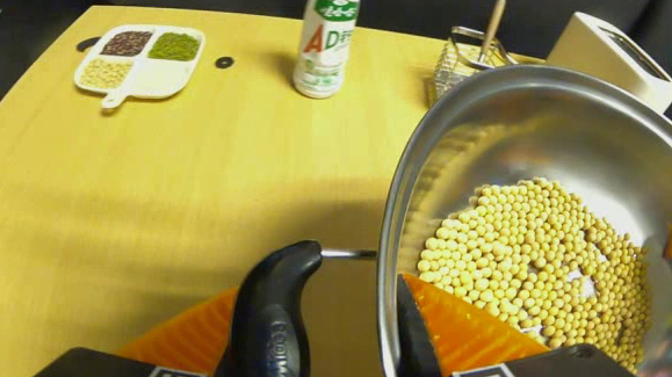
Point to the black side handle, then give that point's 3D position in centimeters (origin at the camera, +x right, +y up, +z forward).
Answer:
[275, 347], at (-1.6, -5.1, 9.5)

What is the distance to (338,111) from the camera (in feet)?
1.487

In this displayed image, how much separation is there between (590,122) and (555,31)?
73.0 centimetres

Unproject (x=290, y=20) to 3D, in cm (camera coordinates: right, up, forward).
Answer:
(-8.0, 33.1, 58.3)

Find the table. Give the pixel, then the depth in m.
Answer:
(88, 214), 0.295 m

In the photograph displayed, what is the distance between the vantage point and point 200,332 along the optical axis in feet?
0.326

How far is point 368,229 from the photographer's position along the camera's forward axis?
1.177ft

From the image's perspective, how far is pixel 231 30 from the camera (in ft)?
1.724

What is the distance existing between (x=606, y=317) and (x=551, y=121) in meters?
0.154

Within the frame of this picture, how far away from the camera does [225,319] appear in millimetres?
108

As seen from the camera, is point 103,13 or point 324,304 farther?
point 103,13

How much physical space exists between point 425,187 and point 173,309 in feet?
0.731

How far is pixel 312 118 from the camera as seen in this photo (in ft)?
1.434

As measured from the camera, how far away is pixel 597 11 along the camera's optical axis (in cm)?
67.4

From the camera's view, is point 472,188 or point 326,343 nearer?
point 472,188

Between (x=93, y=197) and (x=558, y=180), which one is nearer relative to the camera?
(x=558, y=180)

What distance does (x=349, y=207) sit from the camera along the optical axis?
1.217 feet

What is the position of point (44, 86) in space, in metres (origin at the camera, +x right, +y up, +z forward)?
(-0.389, 0.129, 0.364)

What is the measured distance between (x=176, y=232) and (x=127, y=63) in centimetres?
27.2
